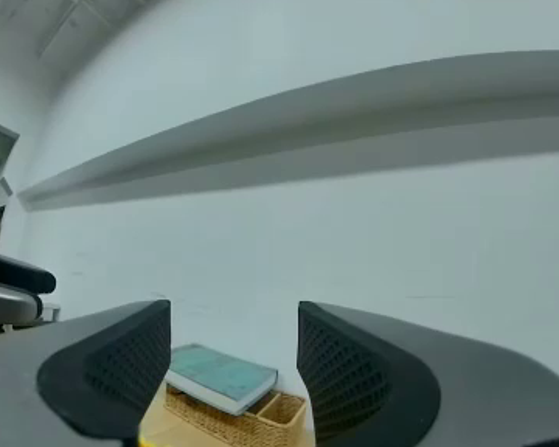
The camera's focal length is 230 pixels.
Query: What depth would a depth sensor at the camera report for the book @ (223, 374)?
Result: 0.458m
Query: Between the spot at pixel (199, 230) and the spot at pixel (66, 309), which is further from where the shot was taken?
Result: The spot at pixel (66, 309)
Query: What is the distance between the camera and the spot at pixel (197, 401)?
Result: 0.436m
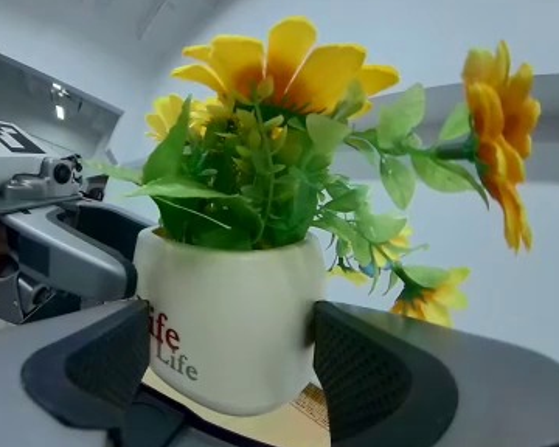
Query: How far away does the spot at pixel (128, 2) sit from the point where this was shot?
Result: 1.629m
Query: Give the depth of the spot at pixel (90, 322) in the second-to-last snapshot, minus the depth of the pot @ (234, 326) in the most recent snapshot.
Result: -0.023m
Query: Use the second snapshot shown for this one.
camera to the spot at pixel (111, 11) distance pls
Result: 1.710m
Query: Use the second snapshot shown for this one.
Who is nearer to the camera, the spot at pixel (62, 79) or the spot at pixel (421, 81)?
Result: The spot at pixel (421, 81)
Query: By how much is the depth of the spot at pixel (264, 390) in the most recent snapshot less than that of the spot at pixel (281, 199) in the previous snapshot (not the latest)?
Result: 0.543m
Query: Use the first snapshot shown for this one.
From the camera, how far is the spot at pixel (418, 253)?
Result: 0.495m
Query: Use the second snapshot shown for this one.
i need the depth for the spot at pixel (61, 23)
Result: 1.377m
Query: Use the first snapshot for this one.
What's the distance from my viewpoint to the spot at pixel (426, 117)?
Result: 0.533m
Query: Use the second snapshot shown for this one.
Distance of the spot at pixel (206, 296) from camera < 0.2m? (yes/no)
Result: Yes
